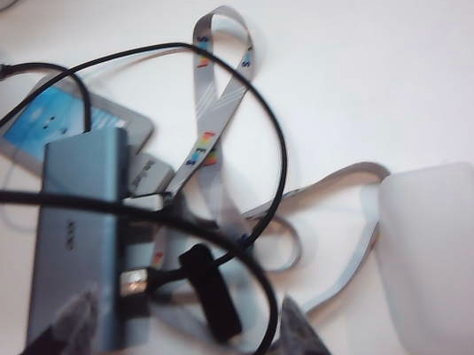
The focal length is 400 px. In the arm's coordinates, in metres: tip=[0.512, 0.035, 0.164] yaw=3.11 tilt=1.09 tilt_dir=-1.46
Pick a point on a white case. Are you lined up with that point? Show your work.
White case: at (440, 258)
Going straight down, the gripper lands at: (268, 337)
Gap right in the image ≈ 0.077 m
Gap up in the image ≈ 0.030 m
Image right, in the arm's axes = (cos(yaw), sin(yaw)) = (cos(3.11), sin(3.11)) = (-1.000, 0.032)
Image up, in the arm's axes = (-sin(yaw), cos(yaw)) = (-0.032, -1.000)
Move = gap right × image right + gap up × image up = 0.077 × (-1.000, 0.032) + 0.030 × (-0.032, -1.000) = (-0.078, -0.028) m
Target = tip + move = (0.512, 0.035) + (-0.078, -0.028) = (0.434, 0.007) m
Distance to move = √((-0.078)² + (-0.028)²) = 0.083 m
Lined up (within 0.02 m)? 0.083 ≥ 0.02, so no
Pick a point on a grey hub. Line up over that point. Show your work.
Grey hub: at (77, 231)
Going straight down, the gripper lands at: (268, 337)
Gap right in the image ≈ -0.103 m
Gap up in the image ≈ 0.051 m
Image right, in the arm's axes = (cos(yaw), sin(yaw)) = (cos(3.11), sin(3.11)) = (-1.000, 0.032)
Image up, in the arm's axes = (-sin(yaw), cos(yaw)) = (-0.032, -1.000)
Move = gap right × image right + gap up × image up = -0.103 × (-1.000, 0.032) + 0.051 × (-0.032, -1.000) = (0.101, -0.054) m
Target = tip + move = (0.512, 0.035) + (0.101, -0.054) = (0.613, -0.019) m
Distance to move = √(0.101² + (-0.054)²) = 0.115 m
Lined up before the move (within 0.02 m)? 0.115 ≥ 0.02, so no
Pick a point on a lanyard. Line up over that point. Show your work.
Lanyard: at (218, 111)
Going straight down, the gripper lands at: (268, 337)
Gap right in the image ≈ -0.030 m
Gap up in the image ≈ 0.132 m
Image right, in the arm's axes = (cos(yaw), sin(yaw)) = (cos(3.11), sin(3.11)) = (-1.000, 0.032)
Image up, in the arm's axes = (-sin(yaw), cos(yaw)) = (-0.032, -1.000)
Move = gap right × image right + gap up × image up = -0.030 × (-1.000, 0.032) + 0.132 × (-0.032, -1.000) = (0.026, -0.133) m
Target = tip + move = (0.512, 0.035) + (0.026, -0.133) = (0.538, -0.098) m
Distance to move = √(0.026² + (-0.133)²) = 0.136 m
Lined up before the move (within 0.02 m)? 0.136 ≥ 0.02, so no
